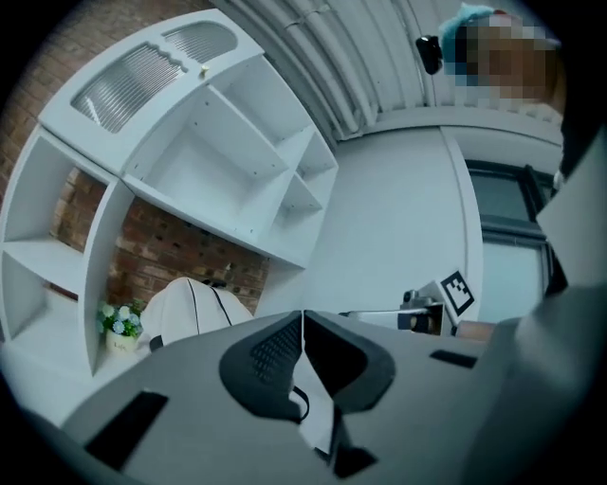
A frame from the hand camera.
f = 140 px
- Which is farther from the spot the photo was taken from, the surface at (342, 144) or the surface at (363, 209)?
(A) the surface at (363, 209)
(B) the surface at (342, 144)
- B
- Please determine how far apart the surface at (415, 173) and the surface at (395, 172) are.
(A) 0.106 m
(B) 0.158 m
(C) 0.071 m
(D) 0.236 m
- B
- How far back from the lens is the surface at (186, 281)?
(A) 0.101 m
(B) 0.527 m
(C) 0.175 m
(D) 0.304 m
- D
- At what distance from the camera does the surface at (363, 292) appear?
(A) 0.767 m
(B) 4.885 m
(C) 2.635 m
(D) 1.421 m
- A
